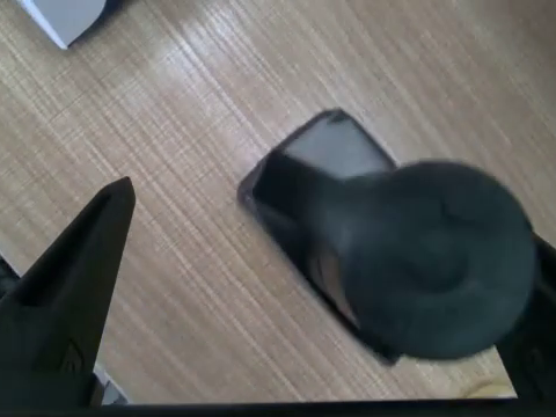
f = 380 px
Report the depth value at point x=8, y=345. ~62 mm
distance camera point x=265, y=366 ~192 mm
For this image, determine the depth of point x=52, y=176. ~176 mm
